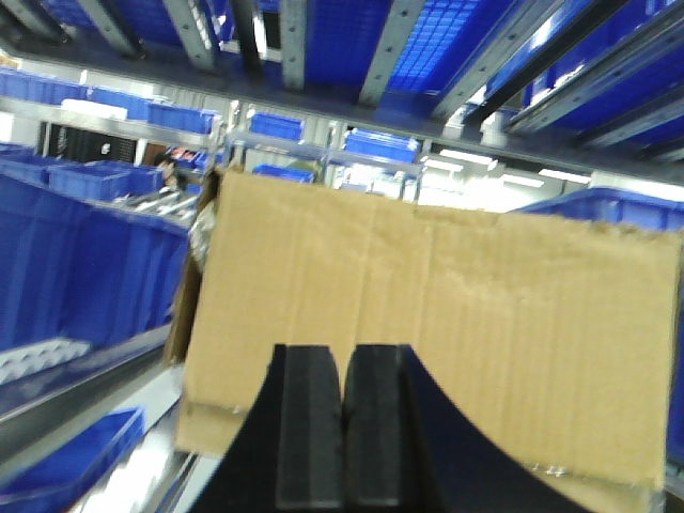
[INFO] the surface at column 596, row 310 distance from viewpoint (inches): 13.8
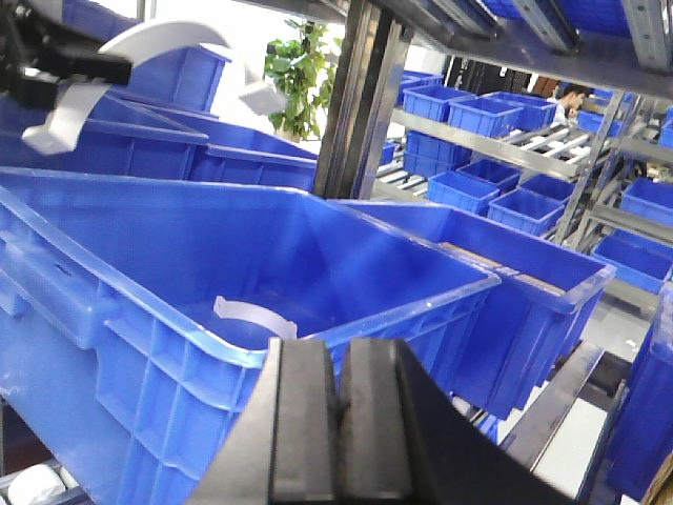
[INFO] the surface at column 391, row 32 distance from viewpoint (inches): 33.9
